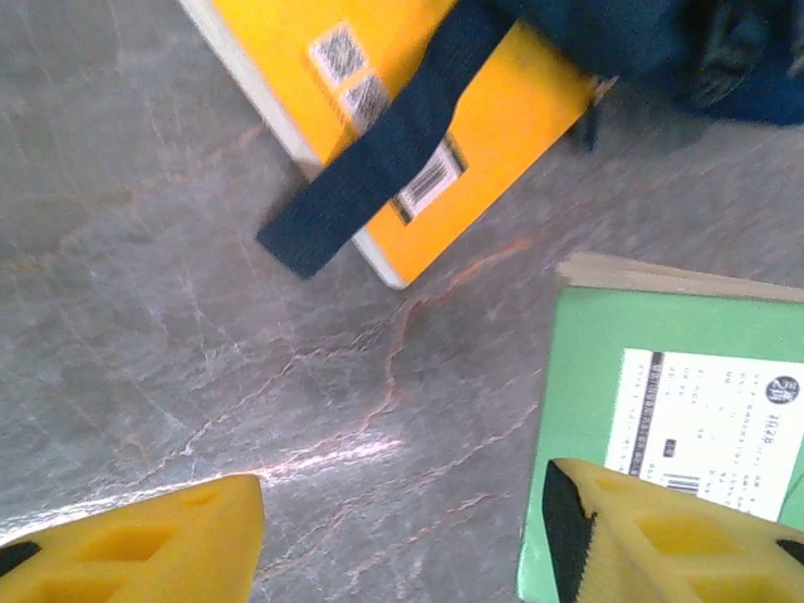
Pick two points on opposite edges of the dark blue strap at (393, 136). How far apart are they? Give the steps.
Real size ≈ 2.3 cm
Endpoints: (377, 122), (425, 164)
Size in pixels = √((425 - 377)² + (164 - 122)²) = 64 px
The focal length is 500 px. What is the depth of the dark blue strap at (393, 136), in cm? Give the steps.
Distance from the camera = focal length × real size / size in pixels = 500 × 2.3 / 64 = 18.0 cm
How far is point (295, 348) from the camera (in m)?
0.187
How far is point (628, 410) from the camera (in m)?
0.115
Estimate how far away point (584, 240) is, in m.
0.263
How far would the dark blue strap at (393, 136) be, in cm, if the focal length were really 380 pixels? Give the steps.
Distance from the camera = focal length × real size / size in pixels = 380 × 2.3 / 64 = 13.7 cm
